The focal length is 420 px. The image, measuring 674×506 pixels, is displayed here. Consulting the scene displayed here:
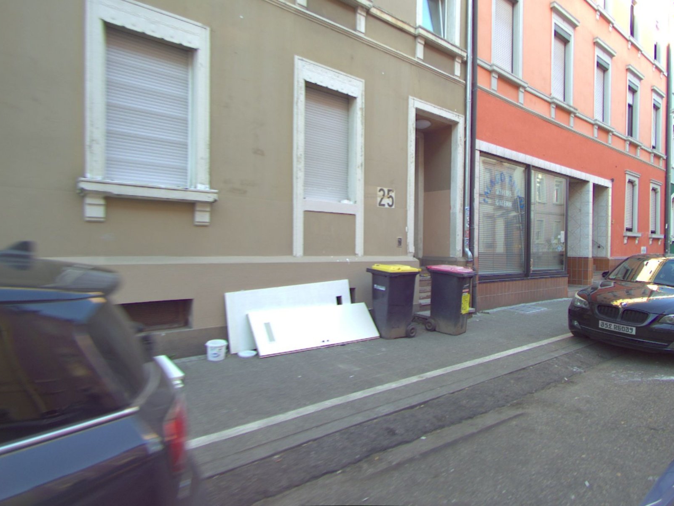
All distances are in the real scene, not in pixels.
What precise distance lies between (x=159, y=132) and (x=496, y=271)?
7.64 metres

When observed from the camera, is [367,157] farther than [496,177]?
No

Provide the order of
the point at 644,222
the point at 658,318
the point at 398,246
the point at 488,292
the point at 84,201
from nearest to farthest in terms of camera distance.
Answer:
the point at 84,201
the point at 658,318
the point at 398,246
the point at 488,292
the point at 644,222

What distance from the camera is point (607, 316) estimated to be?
5.95m

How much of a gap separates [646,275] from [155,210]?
28.0 ft

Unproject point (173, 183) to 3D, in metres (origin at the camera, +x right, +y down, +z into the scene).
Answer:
(-2.00, -0.82, 5.23)

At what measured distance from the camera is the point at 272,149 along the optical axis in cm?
585

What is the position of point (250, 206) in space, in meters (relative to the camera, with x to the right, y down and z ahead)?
(-1.16, -0.60, 5.65)

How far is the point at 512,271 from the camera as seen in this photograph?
9.77 m

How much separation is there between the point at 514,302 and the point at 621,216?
24.0 ft

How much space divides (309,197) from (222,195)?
4.31 ft

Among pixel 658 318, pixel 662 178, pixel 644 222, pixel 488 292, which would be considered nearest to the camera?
pixel 658 318

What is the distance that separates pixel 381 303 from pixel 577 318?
3.15m

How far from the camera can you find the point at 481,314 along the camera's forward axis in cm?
816

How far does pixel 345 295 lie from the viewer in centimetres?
648

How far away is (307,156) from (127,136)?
2.46 m

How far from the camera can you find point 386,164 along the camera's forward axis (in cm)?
714

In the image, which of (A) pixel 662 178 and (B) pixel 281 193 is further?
(A) pixel 662 178

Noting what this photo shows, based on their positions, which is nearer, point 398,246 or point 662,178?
point 398,246

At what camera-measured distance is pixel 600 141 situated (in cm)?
1268

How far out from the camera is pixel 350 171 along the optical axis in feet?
22.4

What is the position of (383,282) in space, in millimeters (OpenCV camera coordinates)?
(723, 438, 6368)

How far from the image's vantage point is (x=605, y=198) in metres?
13.5
